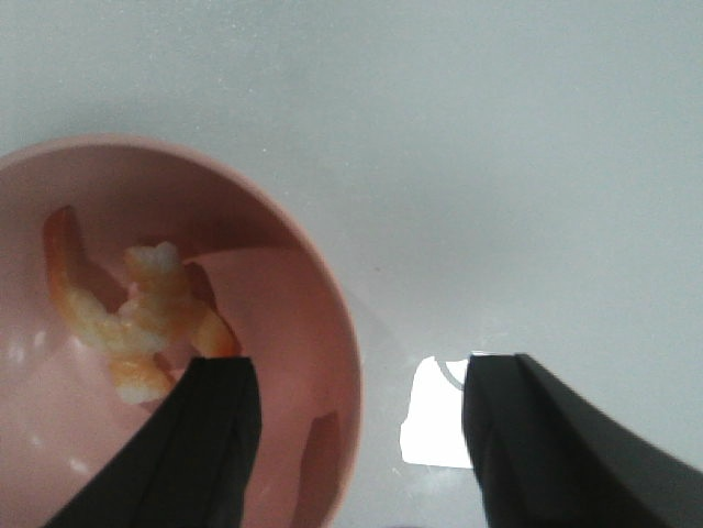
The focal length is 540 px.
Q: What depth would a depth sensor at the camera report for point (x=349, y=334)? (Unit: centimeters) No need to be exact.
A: 15 cm
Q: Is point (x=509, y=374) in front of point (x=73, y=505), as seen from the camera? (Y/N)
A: N
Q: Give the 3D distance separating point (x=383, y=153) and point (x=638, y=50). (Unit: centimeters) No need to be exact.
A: 10 cm
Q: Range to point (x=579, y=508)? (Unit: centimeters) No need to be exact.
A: 7 cm
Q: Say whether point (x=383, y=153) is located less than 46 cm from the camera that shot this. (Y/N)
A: Y
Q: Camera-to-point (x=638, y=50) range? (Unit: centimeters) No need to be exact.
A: 20 cm
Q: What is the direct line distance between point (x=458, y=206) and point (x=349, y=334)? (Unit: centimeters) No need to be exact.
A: 8 cm
